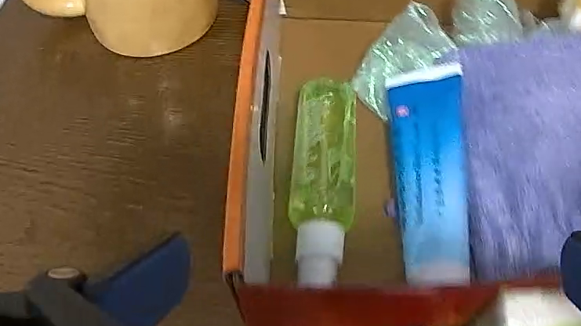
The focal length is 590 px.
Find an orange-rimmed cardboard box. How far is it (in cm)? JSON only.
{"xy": [248, 114], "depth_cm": 24.9}
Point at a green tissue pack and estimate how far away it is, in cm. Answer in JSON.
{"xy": [528, 325], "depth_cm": 20.3}
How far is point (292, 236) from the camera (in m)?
0.286
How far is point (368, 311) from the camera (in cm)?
21.9
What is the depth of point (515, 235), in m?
0.270
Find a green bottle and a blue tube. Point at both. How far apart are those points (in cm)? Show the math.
Green bottle: pixel (321, 145), depth ≈ 31.1 cm
Blue tube: pixel (426, 168), depth ≈ 29.5 cm
Gap across the image ≈ 5.6 cm
Depth gap = 31.1 - 29.5 = 1.6 cm
Straight-line distance = sqrt(gap across the image^2 + depth gap^2) = sqrt(5.6^2 + 1.6^2) = 5.8 cm
